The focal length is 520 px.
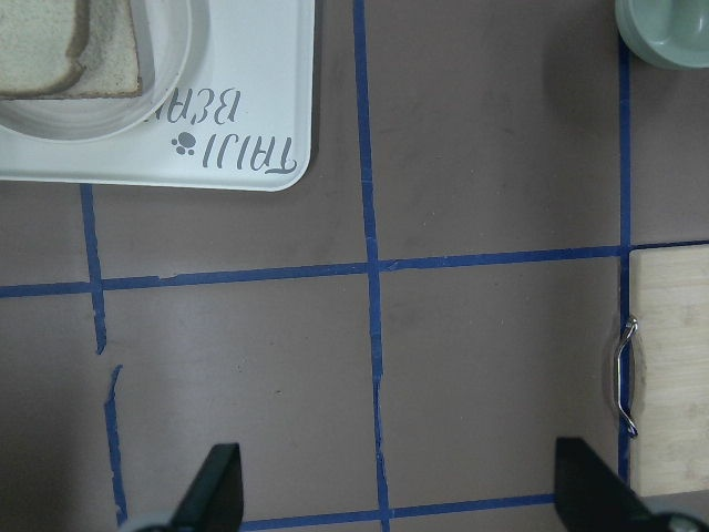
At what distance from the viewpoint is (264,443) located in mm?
473

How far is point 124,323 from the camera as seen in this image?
0.451 metres

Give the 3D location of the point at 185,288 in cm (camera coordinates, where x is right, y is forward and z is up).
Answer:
(-15.0, 45.2, -2.0)

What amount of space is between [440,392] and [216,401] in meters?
0.204

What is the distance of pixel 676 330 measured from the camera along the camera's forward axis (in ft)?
1.556

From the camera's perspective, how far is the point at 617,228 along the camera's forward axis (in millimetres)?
471

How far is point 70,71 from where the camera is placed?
15.87 inches

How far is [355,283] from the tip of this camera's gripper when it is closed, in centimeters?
30.5

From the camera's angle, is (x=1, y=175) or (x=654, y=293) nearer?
(x=1, y=175)

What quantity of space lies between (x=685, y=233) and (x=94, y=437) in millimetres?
569

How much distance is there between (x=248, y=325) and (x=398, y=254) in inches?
5.82

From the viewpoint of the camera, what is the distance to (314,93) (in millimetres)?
442

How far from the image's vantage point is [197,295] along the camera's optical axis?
45.4 cm

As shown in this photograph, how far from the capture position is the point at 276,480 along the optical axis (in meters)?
0.477

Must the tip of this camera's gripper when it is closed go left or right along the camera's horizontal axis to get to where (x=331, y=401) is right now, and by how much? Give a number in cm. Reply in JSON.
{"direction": "left", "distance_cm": 3.5}

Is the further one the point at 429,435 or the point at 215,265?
the point at 429,435

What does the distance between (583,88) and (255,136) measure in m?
0.291

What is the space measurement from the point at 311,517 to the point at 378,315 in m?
0.202

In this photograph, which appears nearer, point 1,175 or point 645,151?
point 1,175

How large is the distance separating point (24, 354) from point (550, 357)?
1.544ft

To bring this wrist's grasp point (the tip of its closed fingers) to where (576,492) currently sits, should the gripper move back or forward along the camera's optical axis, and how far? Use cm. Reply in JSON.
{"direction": "back", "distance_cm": 2.9}

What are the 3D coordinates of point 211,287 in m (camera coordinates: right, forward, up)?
(-0.128, 0.454, -0.019)

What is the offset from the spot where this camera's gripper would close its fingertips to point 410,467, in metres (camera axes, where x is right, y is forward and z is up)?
(0.039, 0.324, -0.131)

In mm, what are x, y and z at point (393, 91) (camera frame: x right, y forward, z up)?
(32, 446, 151)

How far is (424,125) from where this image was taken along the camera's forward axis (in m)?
0.451
